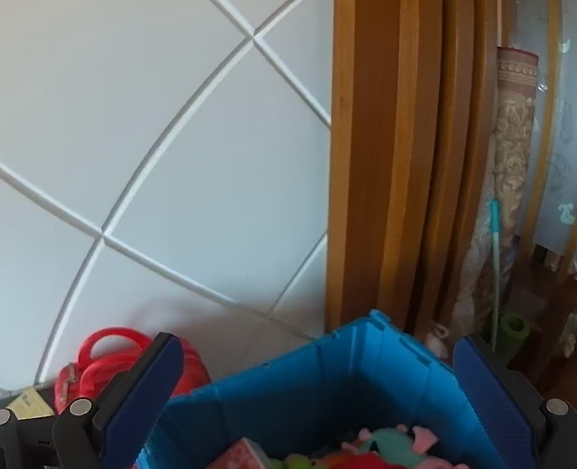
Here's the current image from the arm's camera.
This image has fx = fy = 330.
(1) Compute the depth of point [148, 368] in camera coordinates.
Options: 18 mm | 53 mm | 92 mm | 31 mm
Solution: 92 mm
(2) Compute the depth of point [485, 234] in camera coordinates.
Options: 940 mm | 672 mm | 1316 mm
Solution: 940 mm
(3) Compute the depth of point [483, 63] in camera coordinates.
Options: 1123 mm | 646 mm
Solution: 646 mm
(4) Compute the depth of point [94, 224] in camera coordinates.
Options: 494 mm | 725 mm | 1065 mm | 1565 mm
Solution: 494 mm
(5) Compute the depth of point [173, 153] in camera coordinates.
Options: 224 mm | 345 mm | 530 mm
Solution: 530 mm
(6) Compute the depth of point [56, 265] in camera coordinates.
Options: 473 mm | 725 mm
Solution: 473 mm
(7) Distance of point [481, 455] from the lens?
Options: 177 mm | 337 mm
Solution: 337 mm
